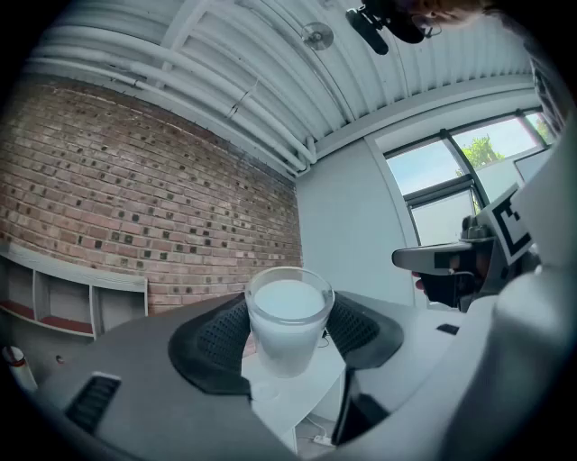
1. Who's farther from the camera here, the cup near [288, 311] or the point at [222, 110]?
the point at [222, 110]
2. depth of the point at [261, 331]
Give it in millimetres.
70mm
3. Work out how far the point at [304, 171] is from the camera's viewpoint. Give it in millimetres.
1579mm
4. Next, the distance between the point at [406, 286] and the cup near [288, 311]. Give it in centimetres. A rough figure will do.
131cm
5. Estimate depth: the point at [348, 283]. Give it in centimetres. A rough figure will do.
118cm
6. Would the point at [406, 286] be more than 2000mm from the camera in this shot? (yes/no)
no
